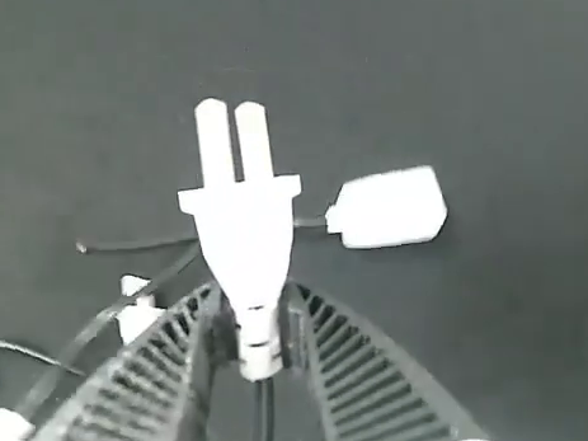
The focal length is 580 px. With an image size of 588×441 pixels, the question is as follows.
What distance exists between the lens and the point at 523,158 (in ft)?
1.019

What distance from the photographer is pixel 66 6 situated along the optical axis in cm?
35.8

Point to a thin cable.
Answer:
(141, 243)

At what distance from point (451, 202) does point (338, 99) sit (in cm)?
8.6

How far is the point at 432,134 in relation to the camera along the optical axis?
317 millimetres

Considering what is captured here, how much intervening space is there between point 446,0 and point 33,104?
0.832 ft

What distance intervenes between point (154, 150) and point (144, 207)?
1.36 inches

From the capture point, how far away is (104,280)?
28.6 centimetres

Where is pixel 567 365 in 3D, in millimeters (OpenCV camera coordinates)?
(125, 66, 268)

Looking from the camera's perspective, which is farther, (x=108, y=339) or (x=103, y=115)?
(x=103, y=115)

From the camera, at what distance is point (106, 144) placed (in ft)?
1.041

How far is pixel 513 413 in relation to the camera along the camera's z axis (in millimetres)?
260

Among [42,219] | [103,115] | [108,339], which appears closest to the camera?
[108,339]

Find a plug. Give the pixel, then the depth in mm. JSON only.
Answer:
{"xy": [239, 209], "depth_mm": 110}

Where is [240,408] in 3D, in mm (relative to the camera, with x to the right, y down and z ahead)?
(-24, 84, 261)

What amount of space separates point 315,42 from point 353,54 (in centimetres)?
2.4

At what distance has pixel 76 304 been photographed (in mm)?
281

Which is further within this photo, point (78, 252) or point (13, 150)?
point (13, 150)

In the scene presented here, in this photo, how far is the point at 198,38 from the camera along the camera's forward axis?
0.346 metres

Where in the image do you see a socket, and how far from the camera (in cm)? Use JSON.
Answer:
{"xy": [389, 209], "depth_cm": 28.5}
